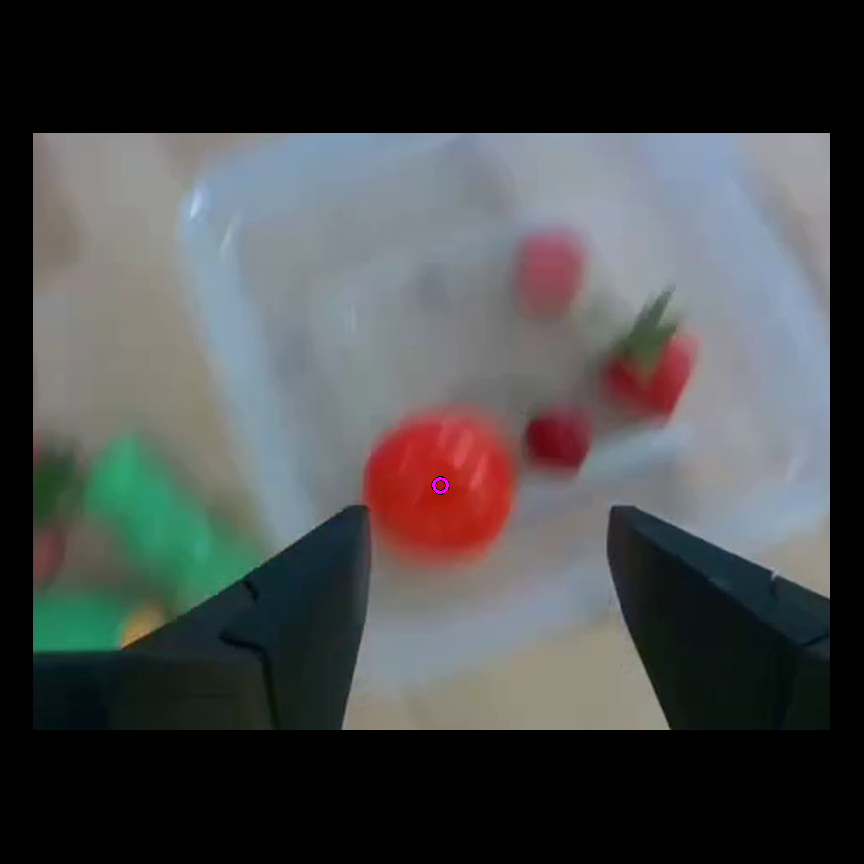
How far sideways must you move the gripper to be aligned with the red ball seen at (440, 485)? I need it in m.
left: 0.015 m
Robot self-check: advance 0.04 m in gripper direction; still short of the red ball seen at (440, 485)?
yes
